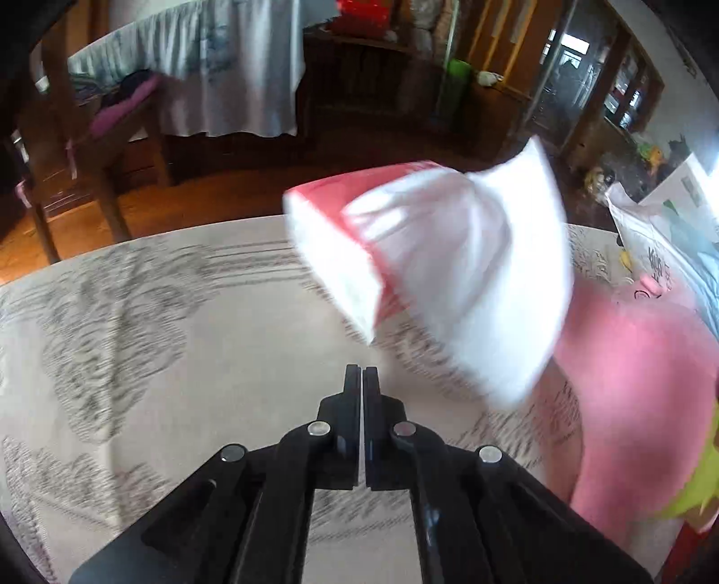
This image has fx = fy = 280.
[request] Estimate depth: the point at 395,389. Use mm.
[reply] 135
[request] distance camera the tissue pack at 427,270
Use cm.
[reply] 10.3
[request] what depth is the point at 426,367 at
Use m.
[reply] 0.144
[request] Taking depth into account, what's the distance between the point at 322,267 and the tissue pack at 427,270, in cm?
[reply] 5.8
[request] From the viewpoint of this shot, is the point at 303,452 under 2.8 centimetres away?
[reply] no
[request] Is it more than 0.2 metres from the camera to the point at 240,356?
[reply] no
